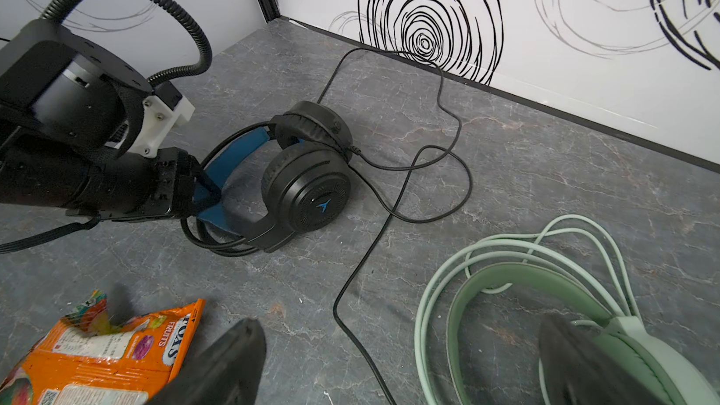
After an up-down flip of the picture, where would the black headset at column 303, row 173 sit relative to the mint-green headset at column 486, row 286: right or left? left
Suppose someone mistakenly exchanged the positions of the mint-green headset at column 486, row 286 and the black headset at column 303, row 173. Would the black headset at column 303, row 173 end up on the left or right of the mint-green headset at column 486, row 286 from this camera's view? right
